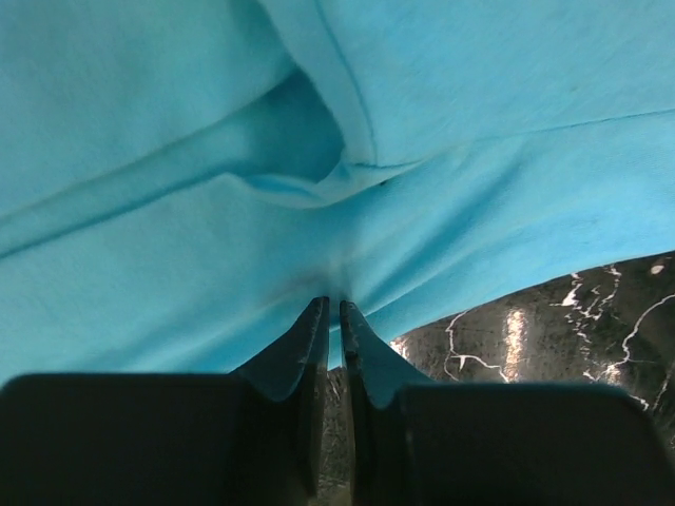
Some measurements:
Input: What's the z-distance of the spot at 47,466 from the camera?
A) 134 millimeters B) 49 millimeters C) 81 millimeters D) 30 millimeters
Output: D
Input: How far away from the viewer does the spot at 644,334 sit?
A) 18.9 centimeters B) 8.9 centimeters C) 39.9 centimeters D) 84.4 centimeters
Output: A
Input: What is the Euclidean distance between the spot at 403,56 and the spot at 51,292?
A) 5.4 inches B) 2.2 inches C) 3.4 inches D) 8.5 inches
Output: A
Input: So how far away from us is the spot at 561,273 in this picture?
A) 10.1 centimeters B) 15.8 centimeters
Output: B
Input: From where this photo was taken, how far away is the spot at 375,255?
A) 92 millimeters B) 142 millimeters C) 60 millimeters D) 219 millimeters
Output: B
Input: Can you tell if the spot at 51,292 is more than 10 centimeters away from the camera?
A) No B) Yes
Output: B
